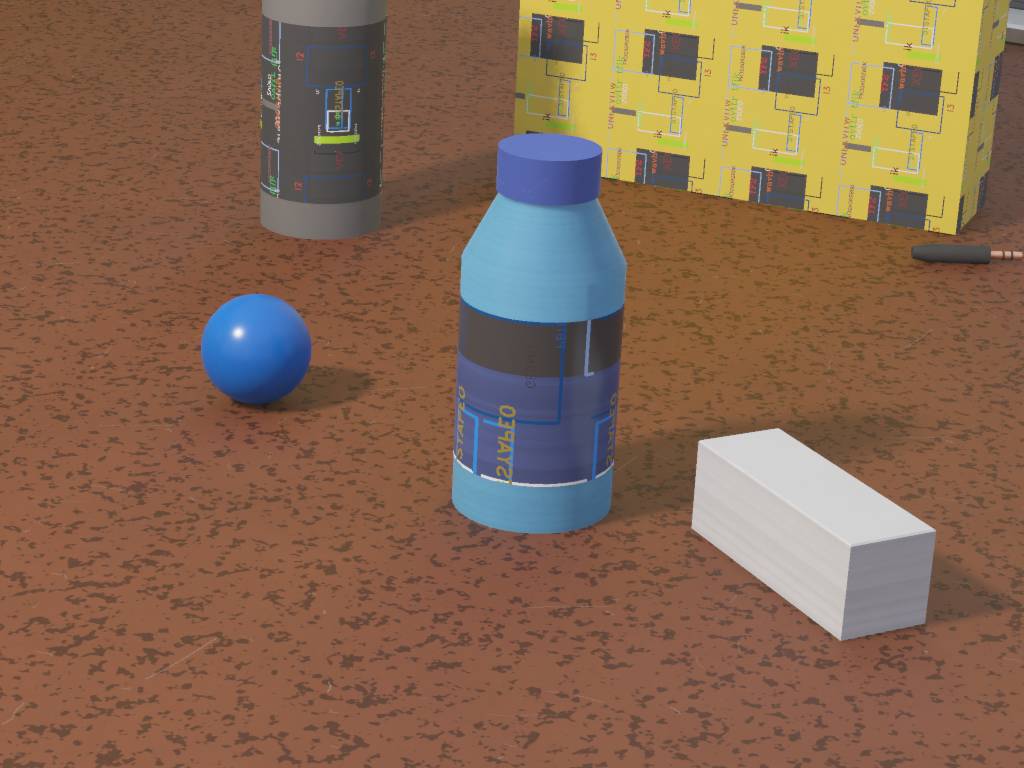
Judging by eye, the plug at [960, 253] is 0.949 m from the camera.
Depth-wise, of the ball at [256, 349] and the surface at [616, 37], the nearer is the ball at [256, 349].
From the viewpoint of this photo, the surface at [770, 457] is 0.674 m away.
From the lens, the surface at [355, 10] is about 0.914 m away.
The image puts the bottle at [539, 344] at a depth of 0.665 m.
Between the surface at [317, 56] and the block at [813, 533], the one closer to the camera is the block at [813, 533].
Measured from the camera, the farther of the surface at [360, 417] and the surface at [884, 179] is the surface at [884, 179].
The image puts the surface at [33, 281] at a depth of 0.878 m.
